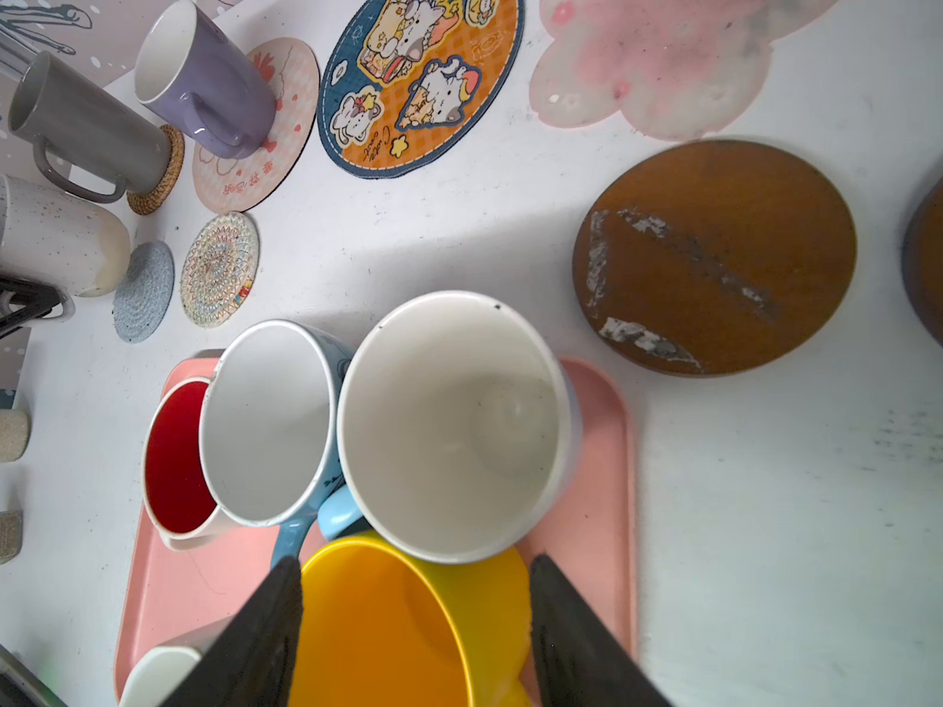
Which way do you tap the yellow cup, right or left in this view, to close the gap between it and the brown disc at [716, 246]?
Right
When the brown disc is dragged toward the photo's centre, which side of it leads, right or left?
Left
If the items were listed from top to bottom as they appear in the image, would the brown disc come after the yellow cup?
No
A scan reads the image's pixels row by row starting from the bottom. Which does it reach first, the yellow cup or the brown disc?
The yellow cup
